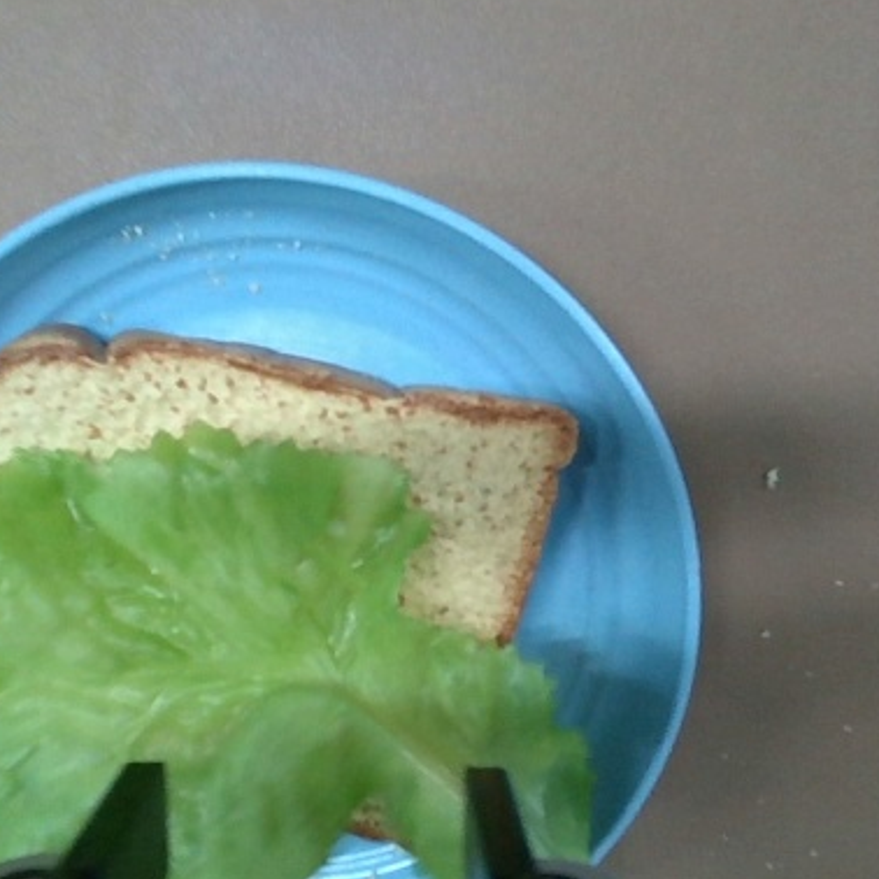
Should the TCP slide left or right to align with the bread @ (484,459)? Right.
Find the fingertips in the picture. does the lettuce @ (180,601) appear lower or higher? Higher.
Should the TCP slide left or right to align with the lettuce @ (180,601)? Left.
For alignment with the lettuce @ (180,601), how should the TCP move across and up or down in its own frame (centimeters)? Left by 2.9 cm, up by 3.6 cm.
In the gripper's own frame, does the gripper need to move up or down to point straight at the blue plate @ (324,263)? Up.
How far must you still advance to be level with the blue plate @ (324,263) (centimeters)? 5.0 cm.
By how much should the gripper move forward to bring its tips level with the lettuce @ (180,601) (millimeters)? 18 mm.
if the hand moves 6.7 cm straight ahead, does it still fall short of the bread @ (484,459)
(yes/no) No.
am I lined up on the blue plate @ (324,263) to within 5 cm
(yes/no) No.
